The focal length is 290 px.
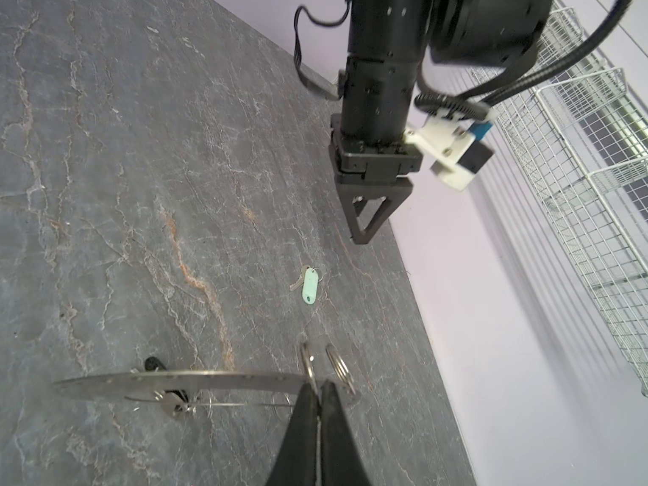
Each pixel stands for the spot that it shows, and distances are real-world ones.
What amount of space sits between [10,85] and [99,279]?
180mm

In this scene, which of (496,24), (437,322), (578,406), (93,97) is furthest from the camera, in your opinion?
(437,322)

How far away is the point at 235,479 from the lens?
0.243 meters

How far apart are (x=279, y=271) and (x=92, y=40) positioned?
32.4cm

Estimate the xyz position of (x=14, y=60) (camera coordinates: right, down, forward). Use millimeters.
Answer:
(-281, -154, 246)

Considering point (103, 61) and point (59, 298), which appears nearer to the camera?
point (59, 298)

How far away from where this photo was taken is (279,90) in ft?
1.776

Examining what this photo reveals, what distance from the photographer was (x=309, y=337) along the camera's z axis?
36.0cm

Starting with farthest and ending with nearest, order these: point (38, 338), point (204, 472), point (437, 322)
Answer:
point (437, 322) → point (204, 472) → point (38, 338)

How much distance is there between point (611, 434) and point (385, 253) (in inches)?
15.31

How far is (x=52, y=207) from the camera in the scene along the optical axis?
8.87 inches

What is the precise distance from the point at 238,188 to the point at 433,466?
465 millimetres

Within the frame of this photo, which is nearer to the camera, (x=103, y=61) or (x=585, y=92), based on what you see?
(x=103, y=61)

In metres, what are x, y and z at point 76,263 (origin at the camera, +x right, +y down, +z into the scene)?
(-0.200, 0.015, 0.223)

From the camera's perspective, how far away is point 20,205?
211mm

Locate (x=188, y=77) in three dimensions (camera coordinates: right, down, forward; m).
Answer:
(-0.190, -0.216, 0.389)

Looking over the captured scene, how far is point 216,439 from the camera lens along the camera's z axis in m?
0.245

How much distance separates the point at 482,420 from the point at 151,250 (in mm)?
566

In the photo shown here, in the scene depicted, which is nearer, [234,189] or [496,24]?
[496,24]

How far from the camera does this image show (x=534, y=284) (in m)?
0.479

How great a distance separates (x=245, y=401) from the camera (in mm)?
274

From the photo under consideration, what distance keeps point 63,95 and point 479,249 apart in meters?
0.621

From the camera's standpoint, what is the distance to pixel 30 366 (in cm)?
18.5
